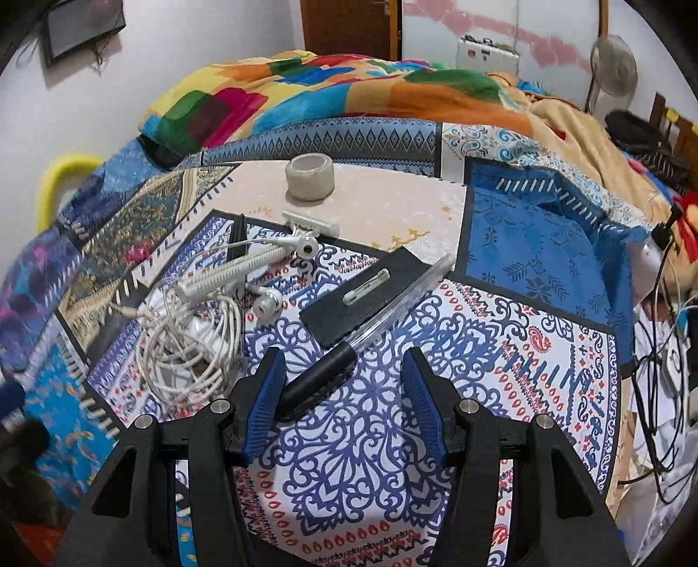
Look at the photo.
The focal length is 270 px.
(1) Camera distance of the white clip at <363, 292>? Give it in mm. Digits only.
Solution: 139
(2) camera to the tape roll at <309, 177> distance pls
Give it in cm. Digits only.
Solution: 17.6
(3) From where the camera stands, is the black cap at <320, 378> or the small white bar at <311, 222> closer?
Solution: black cap
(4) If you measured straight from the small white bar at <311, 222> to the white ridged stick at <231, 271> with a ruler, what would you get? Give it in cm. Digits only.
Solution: 6.5
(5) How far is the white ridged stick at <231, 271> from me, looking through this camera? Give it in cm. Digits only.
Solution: 12.1
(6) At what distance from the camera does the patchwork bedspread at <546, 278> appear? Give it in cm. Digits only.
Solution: 13.7
